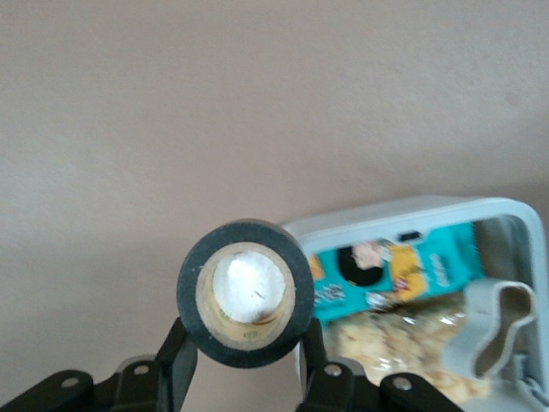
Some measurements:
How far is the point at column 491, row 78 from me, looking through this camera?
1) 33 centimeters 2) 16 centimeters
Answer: 1) 33 centimeters
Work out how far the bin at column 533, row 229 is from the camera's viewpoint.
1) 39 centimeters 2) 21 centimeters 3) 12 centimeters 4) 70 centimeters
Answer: 2) 21 centimeters
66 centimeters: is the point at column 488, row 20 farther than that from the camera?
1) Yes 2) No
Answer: 2) No
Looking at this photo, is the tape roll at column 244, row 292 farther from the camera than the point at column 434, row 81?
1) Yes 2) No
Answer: 2) No
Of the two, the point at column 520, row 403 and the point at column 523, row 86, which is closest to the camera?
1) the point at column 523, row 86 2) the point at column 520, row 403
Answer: 2) the point at column 520, row 403
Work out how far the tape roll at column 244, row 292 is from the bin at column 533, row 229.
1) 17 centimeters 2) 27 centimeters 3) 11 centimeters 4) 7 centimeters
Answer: 1) 17 centimeters
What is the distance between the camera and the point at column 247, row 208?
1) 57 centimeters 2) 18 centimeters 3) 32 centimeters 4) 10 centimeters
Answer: 3) 32 centimeters
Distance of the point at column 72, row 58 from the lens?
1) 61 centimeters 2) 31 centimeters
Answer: 2) 31 centimeters
